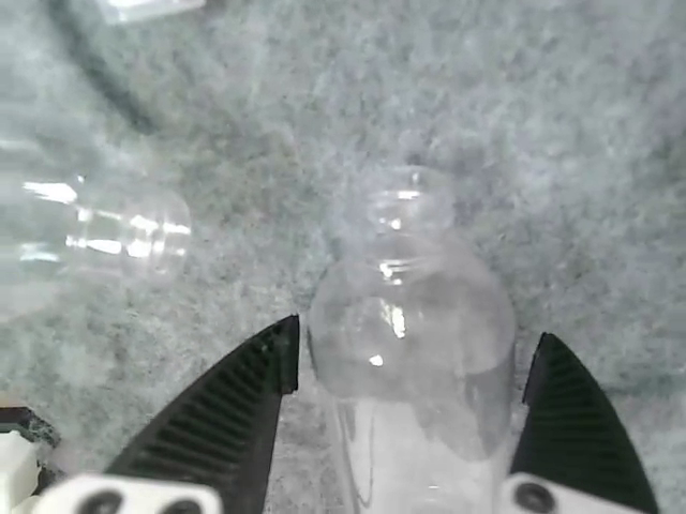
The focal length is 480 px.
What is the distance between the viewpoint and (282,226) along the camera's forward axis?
0.381 ft

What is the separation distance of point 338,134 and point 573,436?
75 millimetres

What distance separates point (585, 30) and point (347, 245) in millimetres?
65

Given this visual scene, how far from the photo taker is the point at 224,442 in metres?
0.090

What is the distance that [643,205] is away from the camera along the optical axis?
104 mm

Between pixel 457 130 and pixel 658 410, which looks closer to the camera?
pixel 457 130

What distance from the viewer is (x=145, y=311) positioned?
0.134 metres

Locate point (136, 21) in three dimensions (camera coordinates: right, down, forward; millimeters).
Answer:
(-44, -48, 98)

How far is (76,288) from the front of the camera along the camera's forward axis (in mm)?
133

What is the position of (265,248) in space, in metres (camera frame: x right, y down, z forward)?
(-0.022, -0.002, 0.120)

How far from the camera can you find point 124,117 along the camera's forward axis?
107mm

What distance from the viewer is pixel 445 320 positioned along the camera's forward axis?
0.378ft

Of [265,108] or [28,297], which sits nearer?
[265,108]

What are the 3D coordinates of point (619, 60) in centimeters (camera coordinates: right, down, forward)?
(5.0, -3.7, 9.1)

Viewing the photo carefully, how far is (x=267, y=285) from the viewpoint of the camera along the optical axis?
0.411 feet

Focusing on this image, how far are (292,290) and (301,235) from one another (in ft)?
0.055

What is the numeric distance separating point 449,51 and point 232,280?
7.5 cm

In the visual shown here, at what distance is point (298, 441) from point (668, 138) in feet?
0.420

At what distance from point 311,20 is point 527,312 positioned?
0.272 ft

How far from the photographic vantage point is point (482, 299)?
0.388 feet
